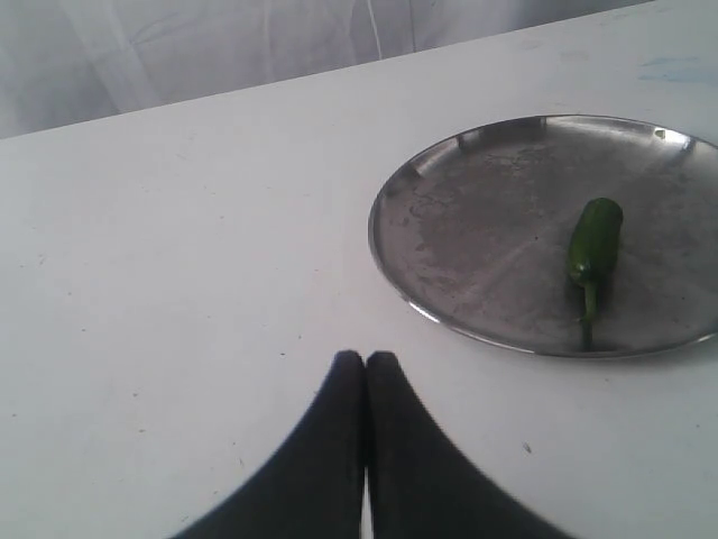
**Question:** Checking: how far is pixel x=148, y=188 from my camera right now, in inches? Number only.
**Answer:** 20.6

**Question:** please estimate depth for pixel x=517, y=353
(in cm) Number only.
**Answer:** 29.9

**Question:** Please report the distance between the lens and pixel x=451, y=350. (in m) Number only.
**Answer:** 0.307

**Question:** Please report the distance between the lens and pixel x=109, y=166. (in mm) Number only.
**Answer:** 575

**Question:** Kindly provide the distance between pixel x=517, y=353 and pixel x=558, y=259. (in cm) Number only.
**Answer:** 8.0

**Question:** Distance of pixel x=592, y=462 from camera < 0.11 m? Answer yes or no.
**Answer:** No.

